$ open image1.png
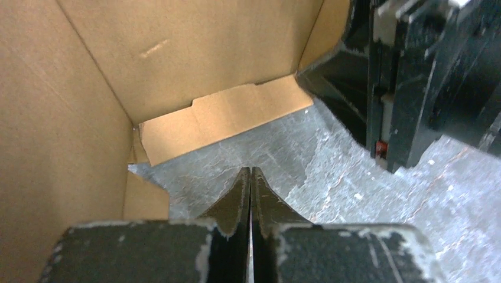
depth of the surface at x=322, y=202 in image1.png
Relative to the camera, the surface at x=322, y=202 in image1.png sits at a depth of 18.0 cm.
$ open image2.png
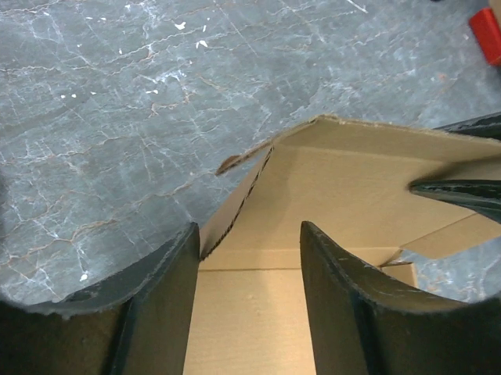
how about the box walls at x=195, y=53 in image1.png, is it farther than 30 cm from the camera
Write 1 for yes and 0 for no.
0
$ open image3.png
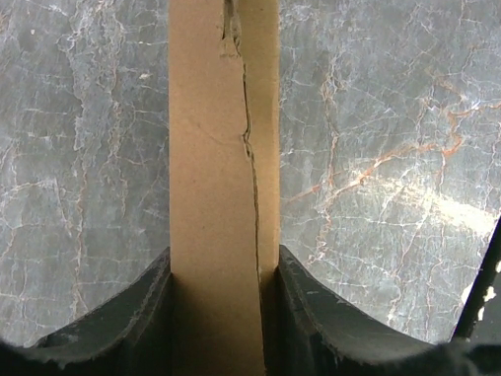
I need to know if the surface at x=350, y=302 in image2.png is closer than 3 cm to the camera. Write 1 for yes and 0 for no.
0
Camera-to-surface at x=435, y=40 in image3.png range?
The surface at x=435, y=40 in image3.png is at a depth of 25.7 cm.
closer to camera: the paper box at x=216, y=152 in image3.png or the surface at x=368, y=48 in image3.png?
Looking at the paper box at x=216, y=152 in image3.png and the surface at x=368, y=48 in image3.png, the camera sits closer to the paper box at x=216, y=152 in image3.png.
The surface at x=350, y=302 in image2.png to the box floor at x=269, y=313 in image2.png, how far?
The distance of the surface at x=350, y=302 in image2.png from the box floor at x=269, y=313 in image2.png is about 19.5 cm.
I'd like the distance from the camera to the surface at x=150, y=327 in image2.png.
Measured from the camera, the surface at x=150, y=327 in image2.png is 7.8 cm away.
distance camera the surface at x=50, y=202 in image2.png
Relative to the camera, the surface at x=50, y=202 in image2.png sits at a depth of 22.3 cm.
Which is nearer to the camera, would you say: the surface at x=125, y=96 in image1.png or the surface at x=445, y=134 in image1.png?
Between the surface at x=125, y=96 in image1.png and the surface at x=445, y=134 in image1.png, the one that comes first in depth is the surface at x=445, y=134 in image1.png.
